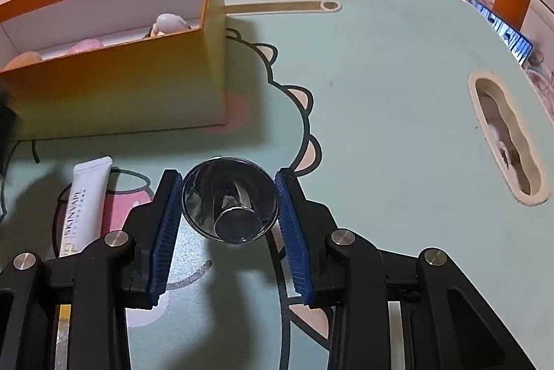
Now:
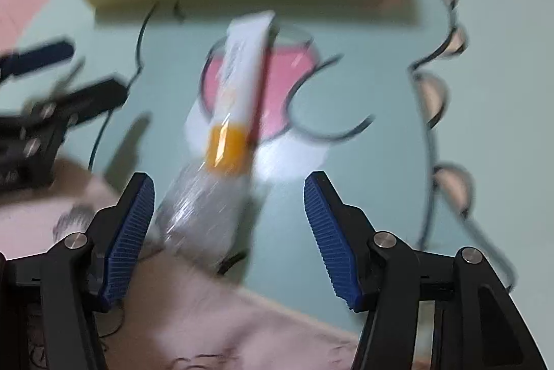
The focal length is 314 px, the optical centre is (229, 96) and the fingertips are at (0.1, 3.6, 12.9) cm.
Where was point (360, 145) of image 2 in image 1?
[202, 290]
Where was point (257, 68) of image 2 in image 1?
[95, 219]
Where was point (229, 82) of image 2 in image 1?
[68, 236]
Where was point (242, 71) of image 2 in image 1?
[81, 222]
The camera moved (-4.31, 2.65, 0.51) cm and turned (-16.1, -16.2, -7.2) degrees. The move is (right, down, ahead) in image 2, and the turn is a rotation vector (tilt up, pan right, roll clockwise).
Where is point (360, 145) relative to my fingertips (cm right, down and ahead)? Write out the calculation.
Match in image 1: (202, 290)
Lens distortion: too large to triangulate
Depth by eye ≈ 13.3 cm
Right of the camera ≈ 6.0 cm
Down from the camera ≈ 2.2 cm
From the fingertips = (right, down, depth) - fingertips = (6.0, 2.2, 13.3) - (0.1, 3.6, 12.9) = (5.9, -1.4, 0.4) cm
Between the fingers? no
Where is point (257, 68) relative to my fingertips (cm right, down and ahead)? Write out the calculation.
Match in image 1: (95, 219)
Lens distortion: too large to triangulate
Depth by eye ≈ 16.0 cm
Right of the camera = (x - centre x) × depth / focal length = (257 - 229) × 16.0 / 314 = 1.4 cm
Down from the camera = (y - centre y) × depth / focal length = (68 - 96) × 16.0 / 314 = -1.4 cm
From the fingertips = (right, down, depth) - fingertips = (1.4, -1.4, 16.0) - (0.1, 3.6, 12.9) = (1.3, -5.0, 3.1) cm
Between the fingers? no
